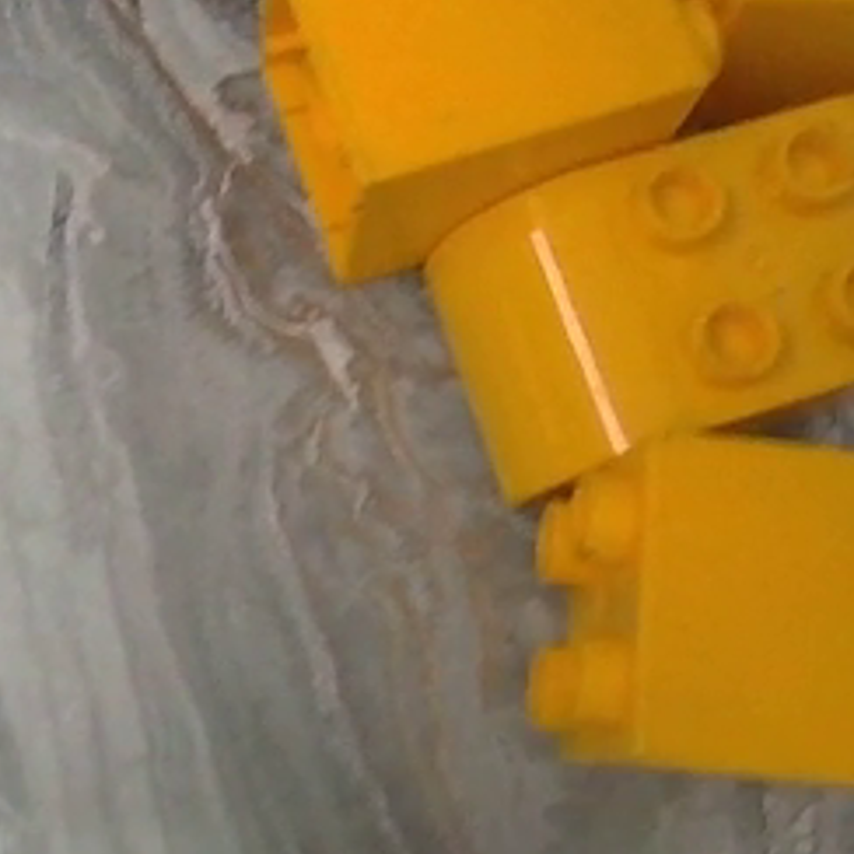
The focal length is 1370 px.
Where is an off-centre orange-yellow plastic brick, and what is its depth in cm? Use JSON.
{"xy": [726, 278], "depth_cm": 14.7}
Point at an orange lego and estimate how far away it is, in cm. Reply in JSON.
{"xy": [477, 26], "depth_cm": 14.0}
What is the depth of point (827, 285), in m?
0.145
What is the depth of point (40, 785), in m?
0.151
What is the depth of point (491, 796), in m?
0.153
